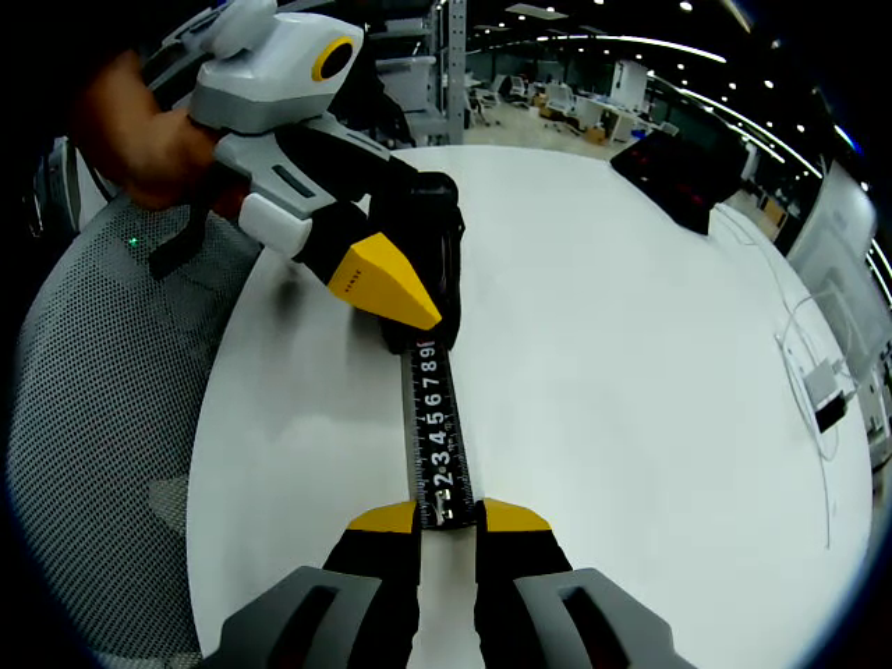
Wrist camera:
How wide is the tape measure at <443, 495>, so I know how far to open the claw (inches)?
0.8 inches.
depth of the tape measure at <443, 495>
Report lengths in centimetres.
10.7 centimetres.
